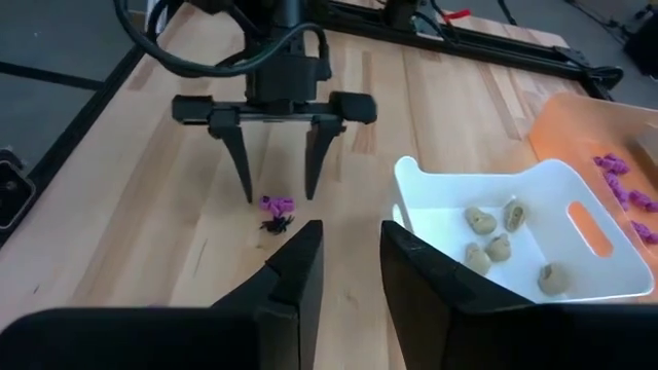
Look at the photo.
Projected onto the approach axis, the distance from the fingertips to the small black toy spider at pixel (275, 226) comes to 19 centimeters.
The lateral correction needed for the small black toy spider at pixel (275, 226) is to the left.
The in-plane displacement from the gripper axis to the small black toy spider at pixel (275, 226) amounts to 6 centimeters to the left and 9 centimeters down.
